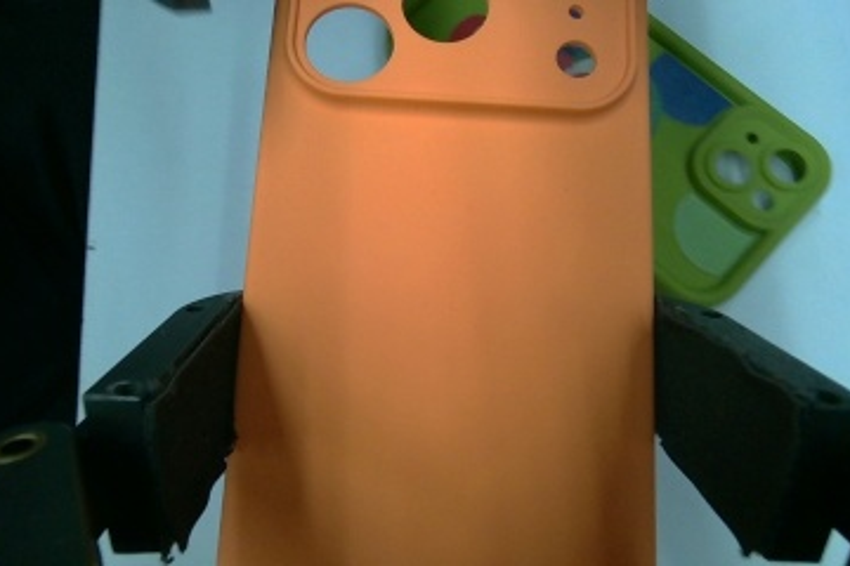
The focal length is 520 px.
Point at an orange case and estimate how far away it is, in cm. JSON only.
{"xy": [445, 385], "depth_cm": 8.0}
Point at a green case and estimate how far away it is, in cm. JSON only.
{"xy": [740, 168], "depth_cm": 17.1}
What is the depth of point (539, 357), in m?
0.081
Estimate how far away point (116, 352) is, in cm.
17.0
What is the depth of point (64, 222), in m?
0.249
